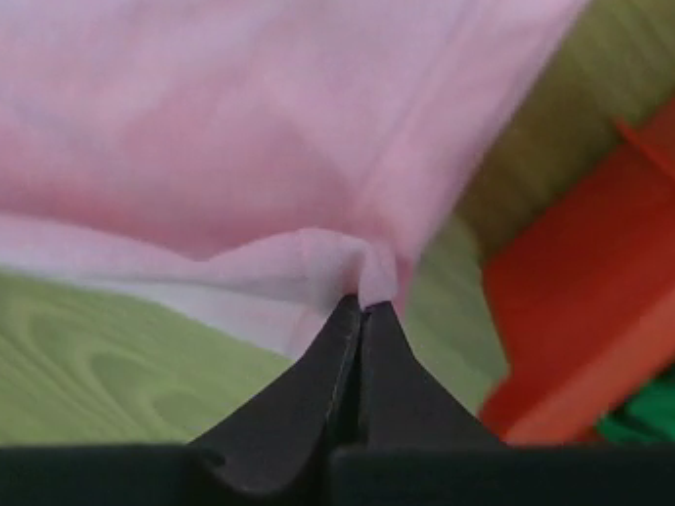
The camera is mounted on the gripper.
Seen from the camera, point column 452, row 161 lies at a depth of twenty centimetres.
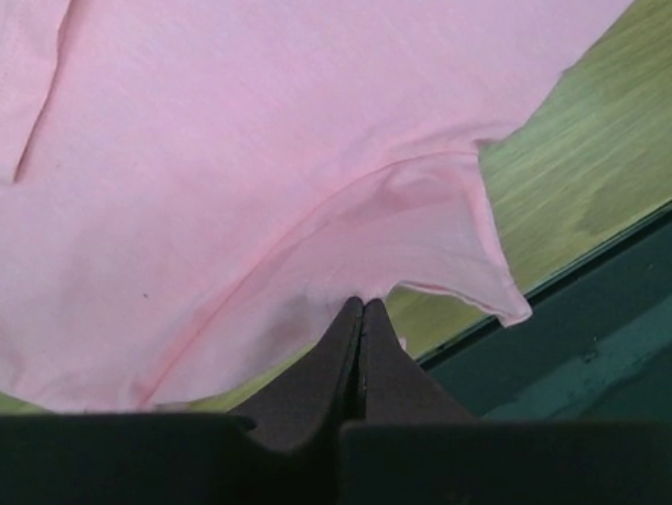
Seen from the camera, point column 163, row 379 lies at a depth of twenty-nine centimetres.
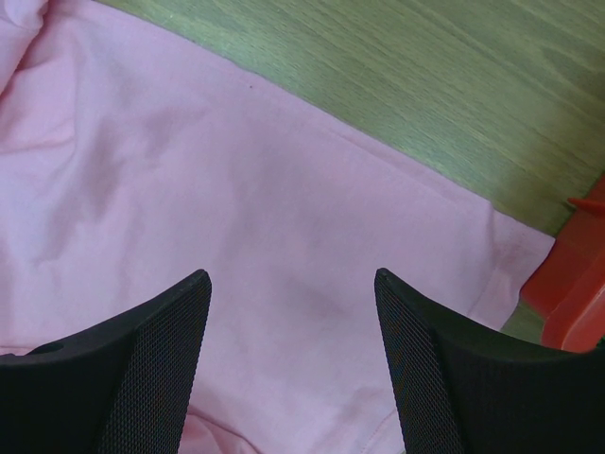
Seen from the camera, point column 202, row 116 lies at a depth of twenty-two centimetres.
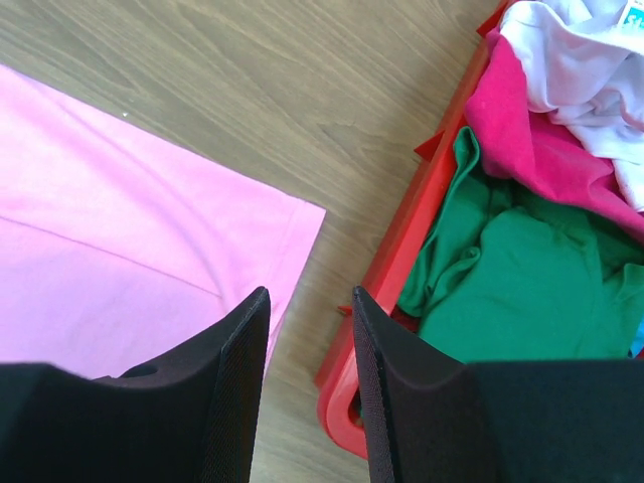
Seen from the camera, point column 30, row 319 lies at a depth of twenty-three centimetres.
